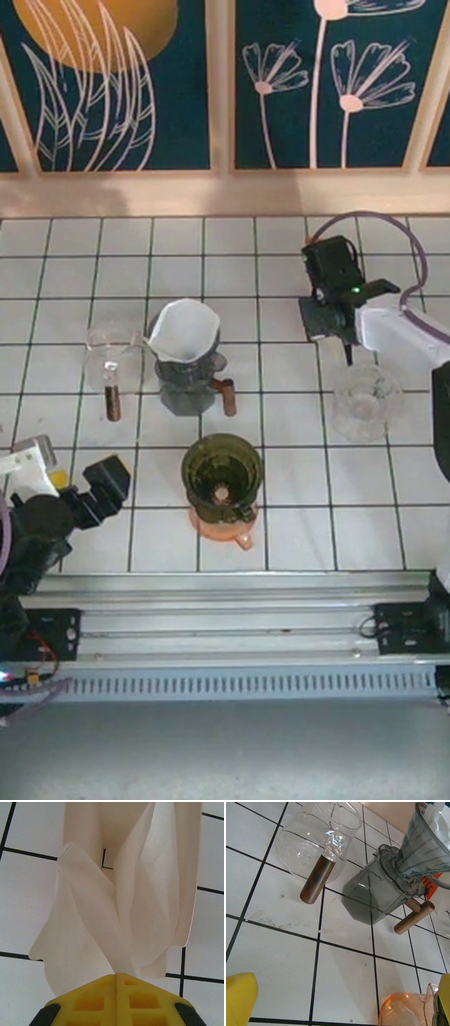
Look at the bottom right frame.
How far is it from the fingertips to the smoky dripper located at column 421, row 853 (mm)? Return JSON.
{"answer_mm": 184}
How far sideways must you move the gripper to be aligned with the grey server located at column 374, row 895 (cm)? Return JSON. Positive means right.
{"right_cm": 4.1}
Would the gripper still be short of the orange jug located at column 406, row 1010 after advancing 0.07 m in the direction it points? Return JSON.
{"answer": true}
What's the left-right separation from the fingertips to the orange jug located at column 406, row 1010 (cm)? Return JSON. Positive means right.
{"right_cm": 9.2}
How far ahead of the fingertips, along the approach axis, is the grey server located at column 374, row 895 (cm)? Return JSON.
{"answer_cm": 19.0}
